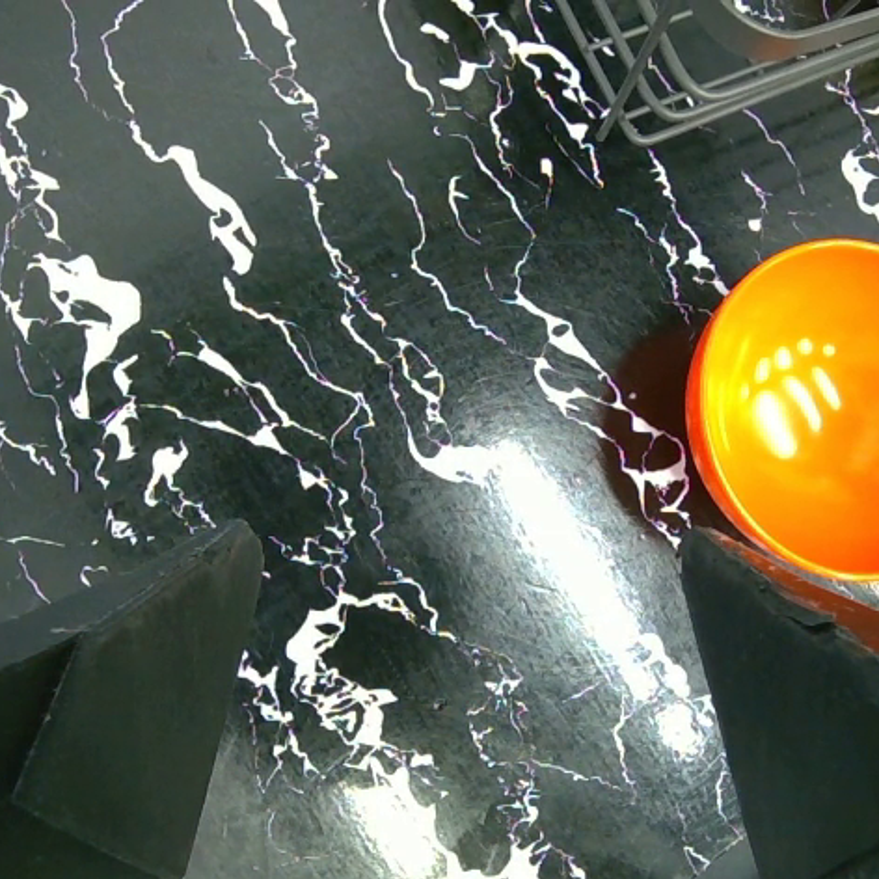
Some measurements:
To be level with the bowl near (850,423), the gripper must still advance 10 centimeters.
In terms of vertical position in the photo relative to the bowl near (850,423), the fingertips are further down.
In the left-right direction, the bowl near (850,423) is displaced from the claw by 14 centimeters right.
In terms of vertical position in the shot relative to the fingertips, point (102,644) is further down.
